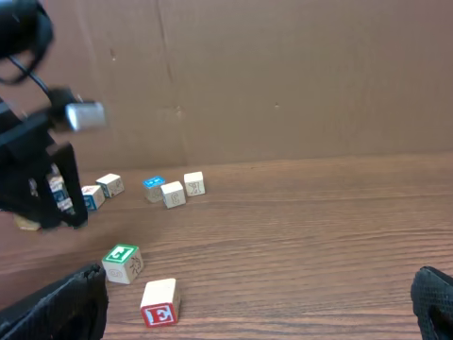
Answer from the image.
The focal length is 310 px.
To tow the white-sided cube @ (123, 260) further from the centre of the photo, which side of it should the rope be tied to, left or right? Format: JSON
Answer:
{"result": "left"}
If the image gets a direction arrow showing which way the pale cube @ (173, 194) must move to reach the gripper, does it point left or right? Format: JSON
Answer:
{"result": "right"}
